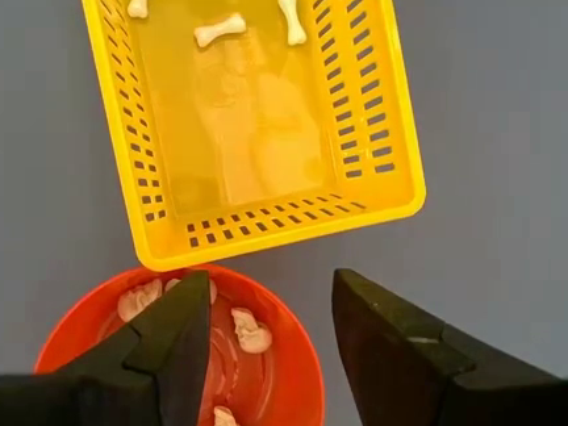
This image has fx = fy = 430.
(1) Which of the point at (391, 34) or the point at (531, 341) is the shorter distance from the camera? Reply in plain English.
Solution: From the camera's viewpoint, the closer of the point at (391, 34) and the point at (531, 341) is the point at (391, 34).
(2) Which of the point at (331, 192) or the point at (128, 278) is the shorter distance from the camera? Reply in plain English.
Solution: From the camera's viewpoint, the closer of the point at (331, 192) and the point at (128, 278) is the point at (128, 278).
(3) What's the range from the camera to the point at (33, 187)? Give it in millimeters. Reply in plain English.
Solution: The point at (33, 187) sits 192 millimetres from the camera.
(4) The point at (291, 47) — depth? Give it in millimeters. Reply in plain English.
Solution: The scene depth at the point at (291, 47) is 217 millimetres.
(5) Between the point at (226, 333) and the point at (291, 47), what's the distance? Give it in millimeters. Reply in plain English.
Solution: The segment joining the point at (226, 333) and the point at (291, 47) has a length of 146 millimetres.
